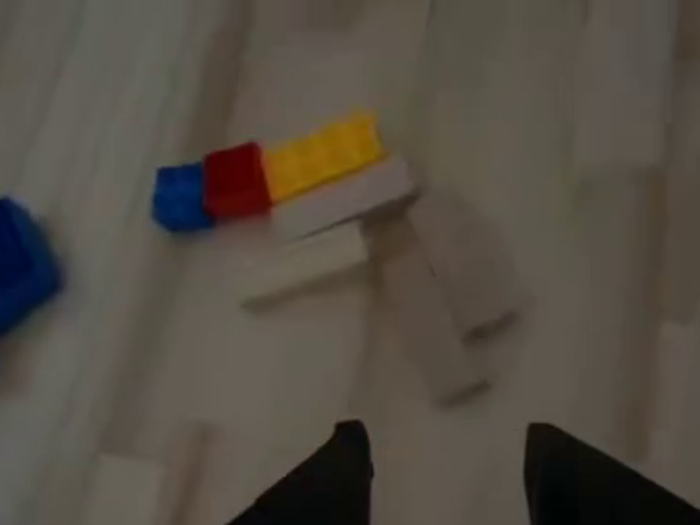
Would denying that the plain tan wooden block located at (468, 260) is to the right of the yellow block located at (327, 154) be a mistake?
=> yes
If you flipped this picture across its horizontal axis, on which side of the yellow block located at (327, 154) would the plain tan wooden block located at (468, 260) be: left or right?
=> right
